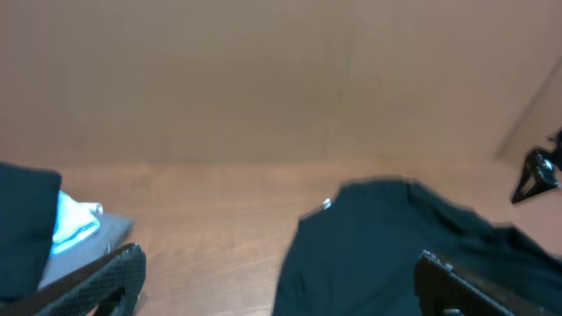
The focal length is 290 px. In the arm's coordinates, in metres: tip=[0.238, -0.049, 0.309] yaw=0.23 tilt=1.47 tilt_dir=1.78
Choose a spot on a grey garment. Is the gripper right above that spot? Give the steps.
Grey garment: at (65, 262)
Going straight down, the gripper lands: below the picture
Gap right in the picture ≈ -0.232 m
Gap up in the picture ≈ 0.169 m
Picture right, in the arm's axes = (cos(yaw), sin(yaw)) = (cos(0.23), sin(0.23)) = (0.974, 0.228)
Picture up, in the arm's axes = (-sin(yaw), cos(yaw)) = (-0.228, 0.974)
Move = gap right × picture right + gap up × picture up = -0.232 × (0.974, 0.228) + 0.169 × (-0.228, 0.974) = (-0.265, 0.112) m
Target = tip + move = (0.238, -0.049) + (-0.265, 0.112) = (-0.027, 0.063) m
Distance to move = √((-0.265)² + 0.112²) = 0.288 m
Lined up (within 0.02 m)? 0.288 ≥ 0.02, so no
